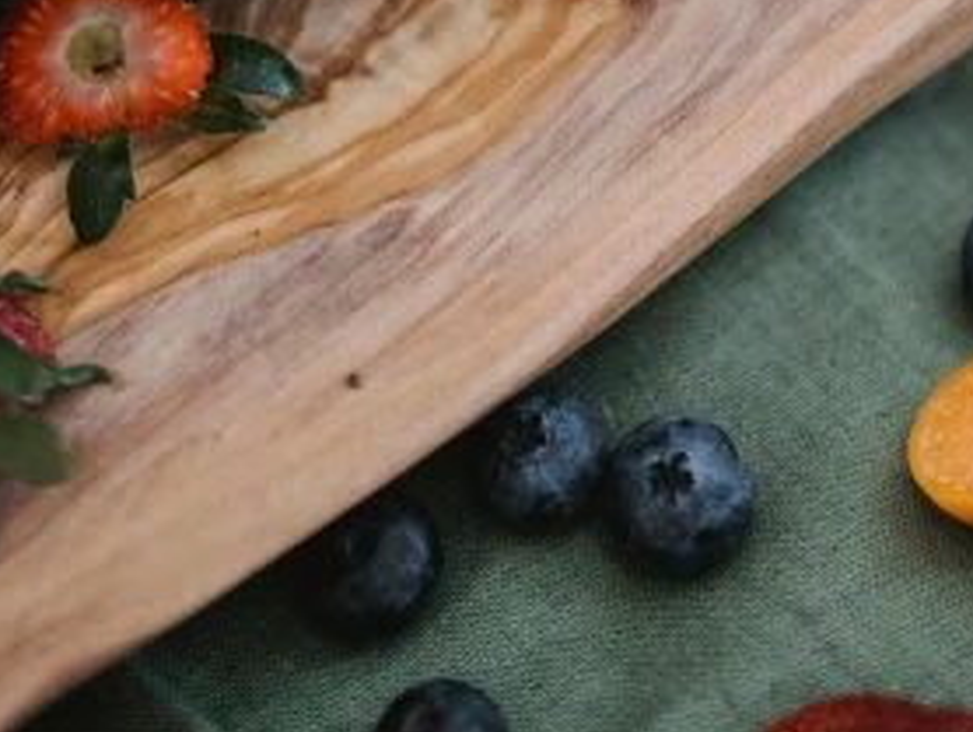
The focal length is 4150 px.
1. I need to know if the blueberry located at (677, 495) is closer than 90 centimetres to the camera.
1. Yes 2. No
1. Yes
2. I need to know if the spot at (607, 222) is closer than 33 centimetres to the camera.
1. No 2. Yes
1. No
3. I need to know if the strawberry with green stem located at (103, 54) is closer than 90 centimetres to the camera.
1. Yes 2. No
1. Yes
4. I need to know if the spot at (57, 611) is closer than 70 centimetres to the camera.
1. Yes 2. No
1. Yes
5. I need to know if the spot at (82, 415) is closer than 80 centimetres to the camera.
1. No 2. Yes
2. Yes
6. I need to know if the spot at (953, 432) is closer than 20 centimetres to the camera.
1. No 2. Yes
1. No
